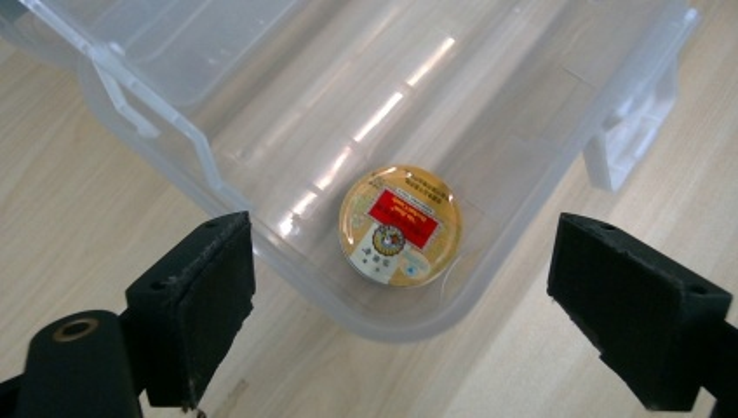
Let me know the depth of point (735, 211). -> 236 millimetres
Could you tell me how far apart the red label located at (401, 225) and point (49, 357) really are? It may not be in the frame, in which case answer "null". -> 171 millimetres
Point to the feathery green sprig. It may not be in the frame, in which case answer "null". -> null
